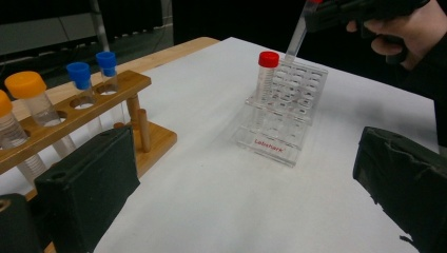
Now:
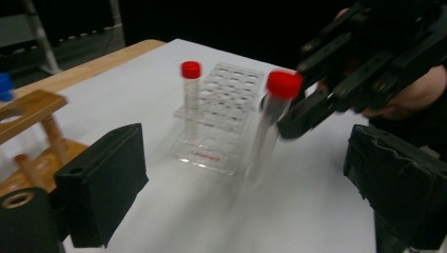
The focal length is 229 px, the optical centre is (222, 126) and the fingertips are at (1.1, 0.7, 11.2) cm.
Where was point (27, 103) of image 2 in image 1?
[121, 81]
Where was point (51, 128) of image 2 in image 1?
[133, 105]
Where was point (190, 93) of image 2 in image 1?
[263, 82]
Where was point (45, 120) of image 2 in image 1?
[132, 97]
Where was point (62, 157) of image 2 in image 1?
[145, 131]
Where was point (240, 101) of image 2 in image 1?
[306, 96]
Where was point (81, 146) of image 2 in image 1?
[154, 125]
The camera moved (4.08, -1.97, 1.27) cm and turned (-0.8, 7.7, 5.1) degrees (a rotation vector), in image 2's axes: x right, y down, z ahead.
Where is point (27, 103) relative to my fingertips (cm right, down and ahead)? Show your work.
Match in image 1: (121, 81)
Lens distortion: small
With the camera's turn undone = (121, 81) rotated by (0.8, -7.7, -5.1) degrees = (77, 86)
Shift in x = 77 − 27 = 50 px
Pixels from centre = 77 − 222 = -145 px
Depth = (focal length × move right − pixels from centre × move ahead) / shift = (229 × 4.08 − (-145) × 1.27) / 50 = (934.32 − (-184.15)) / 50 = 1118.47 / 50 = 22.4 cm
Right of the camera ≈ -19.3 cm
Down from the camera ≈ -2.2 cm
From the fingertips = (right, down, depth) − fingertips = (-19.3, -2.2, 22.4) − (1.1, 0.7, 11.2) = (-20.4, -2.9, 11.2) cm
Between the fingers? no
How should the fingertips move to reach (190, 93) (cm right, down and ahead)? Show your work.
Match in image 1: (263, 82)
Lens distortion: small
With the camera's turn undone = (263, 82) rotated by (0.8, -7.7, -5.1) degrees = (228, 77)
Shift in x = 228 − 190 = 38 px
Pixels from centre = 228 − 222 = 6 px
Depth = (focal length × move right − pixels from centre × move ahead) / shift = (229 × 4.08 − 6 × 1.27) / 38 = (934.32 − 7.62) / 38 = 926.7 / 38 = 24.4 cm
Right of the camera = (x − centre x) × depth / focal length = (190 − 222) × 24.4 / 229 = -3.4 cm
Down from the camera = (y − centre y) × depth / focal length = (93 − 126) × 24.4 / 229 = -3.5 cm
From the fingertips = (right, down, depth) − fingertips = (-3.4, -3.5, 24.4) − (1.1, 0.7, 11.2) = (-4.5, -4.2, 13.2) cm
Between the fingers? no
